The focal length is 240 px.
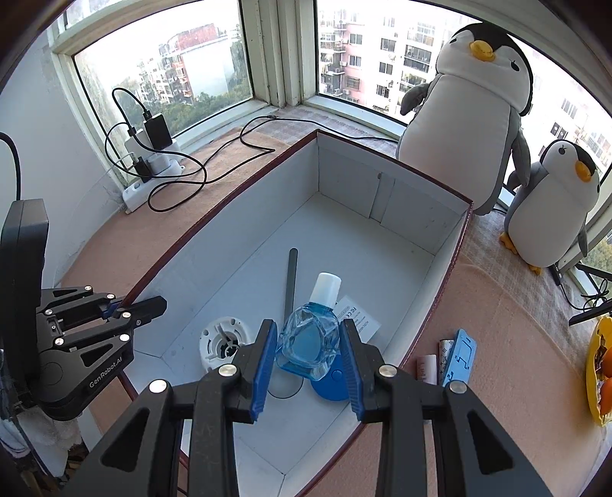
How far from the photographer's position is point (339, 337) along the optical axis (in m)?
0.114

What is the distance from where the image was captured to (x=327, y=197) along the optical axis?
0.322m

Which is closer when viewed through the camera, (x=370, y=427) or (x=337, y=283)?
(x=337, y=283)

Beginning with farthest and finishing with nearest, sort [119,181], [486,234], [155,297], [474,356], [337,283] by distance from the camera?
[119,181]
[486,234]
[474,356]
[155,297]
[337,283]

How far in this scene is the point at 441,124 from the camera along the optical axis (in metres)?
0.231

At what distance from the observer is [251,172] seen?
35.8cm

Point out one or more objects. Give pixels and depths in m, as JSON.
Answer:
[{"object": "blue flat card", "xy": [461, 359], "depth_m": 0.194}]

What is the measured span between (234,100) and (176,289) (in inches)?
19.41

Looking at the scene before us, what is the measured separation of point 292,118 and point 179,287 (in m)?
0.446

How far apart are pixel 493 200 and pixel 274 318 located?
347mm

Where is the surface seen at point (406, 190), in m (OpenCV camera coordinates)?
(0.106, -0.080, 0.230)

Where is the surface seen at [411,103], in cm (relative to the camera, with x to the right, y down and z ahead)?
(16.1, -25.0, 27.4)

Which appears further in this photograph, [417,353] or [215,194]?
[215,194]

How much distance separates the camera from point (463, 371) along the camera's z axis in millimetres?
187

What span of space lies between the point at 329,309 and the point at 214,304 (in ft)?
0.555

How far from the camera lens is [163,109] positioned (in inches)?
13.29

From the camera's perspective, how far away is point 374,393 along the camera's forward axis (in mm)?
69

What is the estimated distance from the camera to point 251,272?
0.876ft
